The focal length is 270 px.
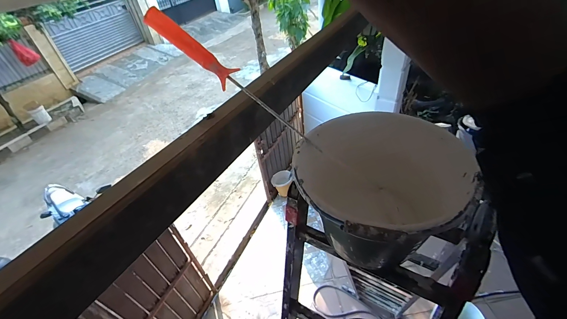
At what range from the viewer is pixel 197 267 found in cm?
225.1

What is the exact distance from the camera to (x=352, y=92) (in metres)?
2.44

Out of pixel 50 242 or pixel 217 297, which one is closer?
pixel 50 242

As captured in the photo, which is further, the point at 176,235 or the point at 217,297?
the point at 217,297

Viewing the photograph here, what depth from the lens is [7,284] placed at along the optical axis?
313mm

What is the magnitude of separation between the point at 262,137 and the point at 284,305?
7.119ft

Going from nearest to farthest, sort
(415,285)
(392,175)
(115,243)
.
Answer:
1. (115,243)
2. (415,285)
3. (392,175)

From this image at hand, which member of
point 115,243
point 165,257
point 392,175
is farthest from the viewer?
point 165,257

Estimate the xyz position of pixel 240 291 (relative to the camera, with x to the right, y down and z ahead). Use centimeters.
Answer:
(-40.0, 123.2, 247.3)

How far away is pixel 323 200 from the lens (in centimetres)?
60.9

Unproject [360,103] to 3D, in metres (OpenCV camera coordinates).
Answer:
(0.704, -0.516, 2.436)

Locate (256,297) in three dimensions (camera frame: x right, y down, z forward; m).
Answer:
(-0.243, 1.233, 2.374)

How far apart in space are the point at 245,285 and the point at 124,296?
42.41 inches

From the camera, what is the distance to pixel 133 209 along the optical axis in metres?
0.41

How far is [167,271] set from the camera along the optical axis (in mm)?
1980

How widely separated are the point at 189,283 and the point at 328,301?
3.824 ft

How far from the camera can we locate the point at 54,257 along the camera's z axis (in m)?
0.34

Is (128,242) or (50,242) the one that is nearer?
(50,242)

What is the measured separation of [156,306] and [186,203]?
1.89 metres

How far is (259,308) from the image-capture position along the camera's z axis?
228.6cm

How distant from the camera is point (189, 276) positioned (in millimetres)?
2210

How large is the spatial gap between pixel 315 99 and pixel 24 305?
278.9cm

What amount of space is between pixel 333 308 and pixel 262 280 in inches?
26.74
